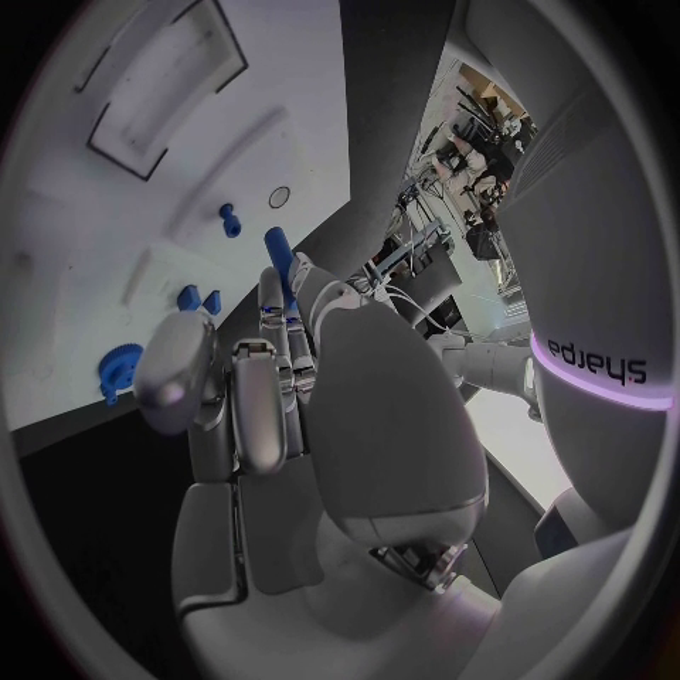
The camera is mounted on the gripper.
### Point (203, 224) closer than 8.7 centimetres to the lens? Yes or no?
No

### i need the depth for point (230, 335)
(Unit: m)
0.337 metres

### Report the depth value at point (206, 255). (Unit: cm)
14.3 centimetres

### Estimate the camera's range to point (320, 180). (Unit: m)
0.174 metres

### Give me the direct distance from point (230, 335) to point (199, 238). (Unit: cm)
24.1 centimetres

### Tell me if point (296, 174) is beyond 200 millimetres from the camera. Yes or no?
No

